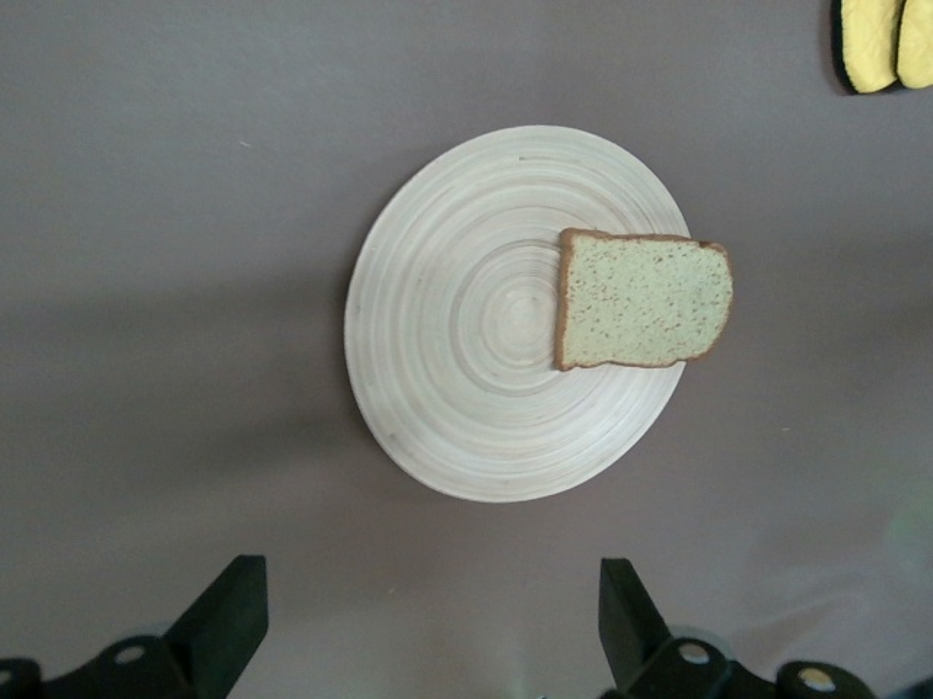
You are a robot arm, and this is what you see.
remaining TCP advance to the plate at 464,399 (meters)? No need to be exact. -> 0.30 meters
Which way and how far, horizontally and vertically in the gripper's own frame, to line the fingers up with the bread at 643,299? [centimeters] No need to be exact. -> Right by 15 centimeters, up by 8 centimeters
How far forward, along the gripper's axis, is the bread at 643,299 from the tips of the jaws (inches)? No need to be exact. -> 12 inches
